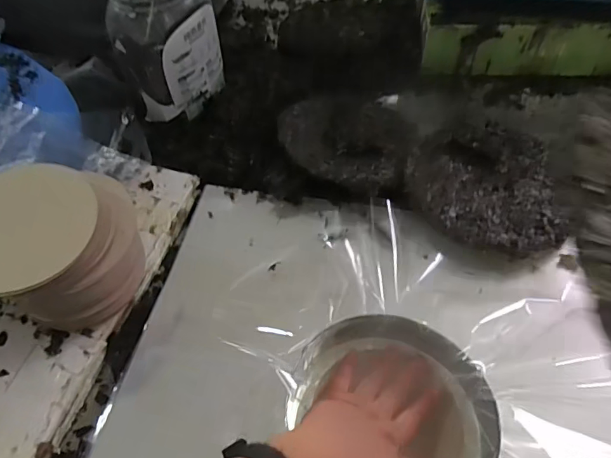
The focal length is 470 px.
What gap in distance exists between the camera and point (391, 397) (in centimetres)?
44.6

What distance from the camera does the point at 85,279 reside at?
0.418m

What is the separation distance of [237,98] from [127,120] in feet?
0.533

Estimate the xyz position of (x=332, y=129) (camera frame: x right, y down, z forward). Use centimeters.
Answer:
(3.4, -12.9, 61.6)

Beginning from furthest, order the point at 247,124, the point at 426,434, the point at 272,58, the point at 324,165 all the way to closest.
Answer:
the point at 272,58 → the point at 247,124 → the point at 324,165 → the point at 426,434

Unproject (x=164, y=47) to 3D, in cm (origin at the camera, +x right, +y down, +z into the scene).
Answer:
(-17.6, -22.5, 57.8)

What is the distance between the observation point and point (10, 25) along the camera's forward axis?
59.9 cm

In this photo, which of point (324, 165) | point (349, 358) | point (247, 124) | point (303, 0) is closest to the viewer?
point (349, 358)

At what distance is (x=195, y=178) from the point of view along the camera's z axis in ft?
2.065

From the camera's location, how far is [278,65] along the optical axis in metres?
0.742

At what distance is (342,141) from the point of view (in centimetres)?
60.2

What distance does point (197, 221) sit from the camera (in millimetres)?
589

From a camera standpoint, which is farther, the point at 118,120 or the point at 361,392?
the point at 118,120

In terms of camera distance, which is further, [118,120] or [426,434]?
[118,120]

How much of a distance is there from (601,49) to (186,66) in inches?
23.66

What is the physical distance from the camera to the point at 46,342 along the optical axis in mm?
486

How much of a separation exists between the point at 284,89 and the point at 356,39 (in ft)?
0.627

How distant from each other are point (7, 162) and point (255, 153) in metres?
0.282

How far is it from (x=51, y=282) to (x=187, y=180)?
266mm

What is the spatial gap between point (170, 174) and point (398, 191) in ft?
0.984

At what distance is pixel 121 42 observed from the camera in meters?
0.586

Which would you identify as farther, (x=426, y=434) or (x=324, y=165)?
(x=324, y=165)

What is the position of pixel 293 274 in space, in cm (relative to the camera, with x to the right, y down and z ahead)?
(-1.4, 5.1, 52.7)
